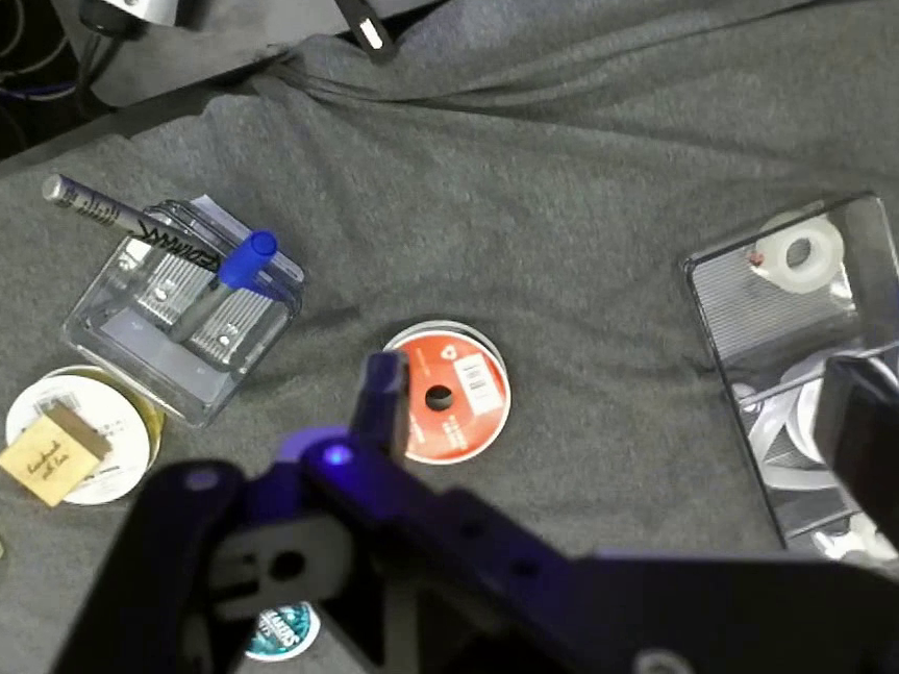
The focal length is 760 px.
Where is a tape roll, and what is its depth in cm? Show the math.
Location: (806, 243)
Edges: (760, 275), (843, 242)
Size in the image = √((843 - 760)² + (275 - 242)²) = 89 px
True size ≈ 6.0 cm
Distance from the camera = focal length · true size / size in the image = 760 · 6.0 / 89 = 51.2 cm
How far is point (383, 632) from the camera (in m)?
0.100
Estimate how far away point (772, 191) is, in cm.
53.0
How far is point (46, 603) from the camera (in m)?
0.601
